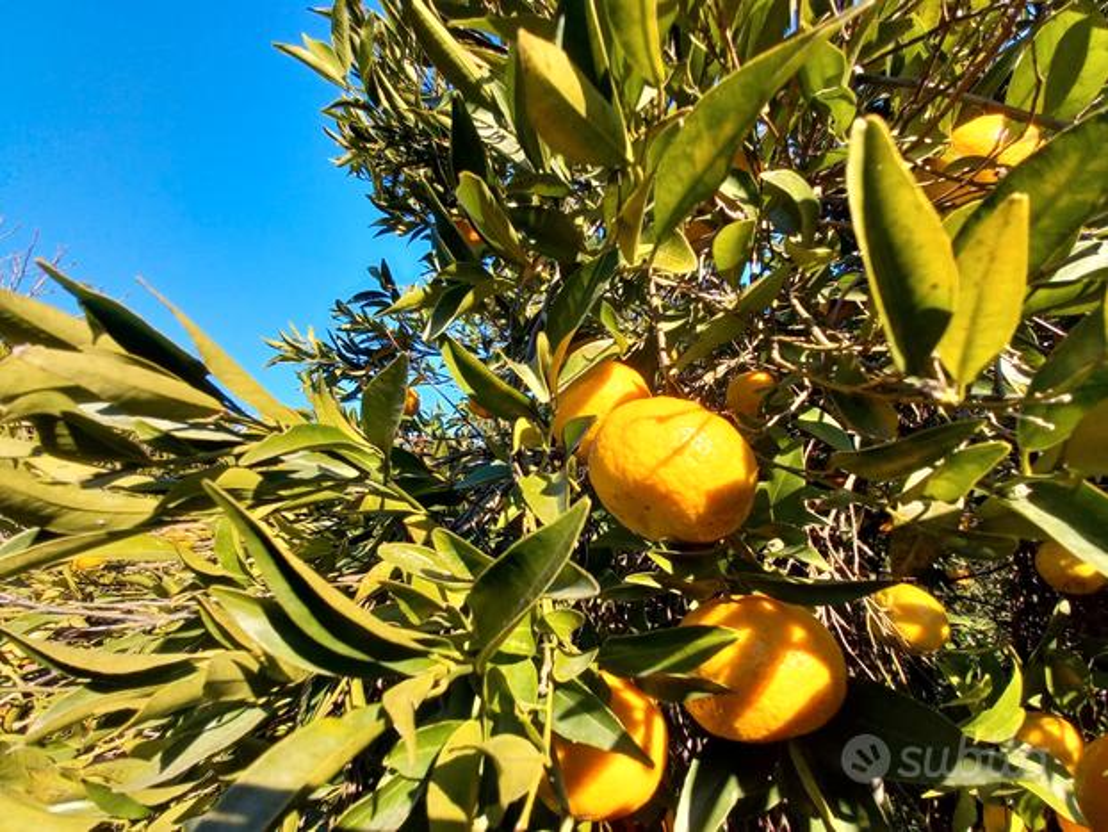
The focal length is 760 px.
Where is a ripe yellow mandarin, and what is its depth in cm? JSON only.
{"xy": [768, 672], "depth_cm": 29.3}
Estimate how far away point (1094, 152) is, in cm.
20.3
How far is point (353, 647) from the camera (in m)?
0.229
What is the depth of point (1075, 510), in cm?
23.2
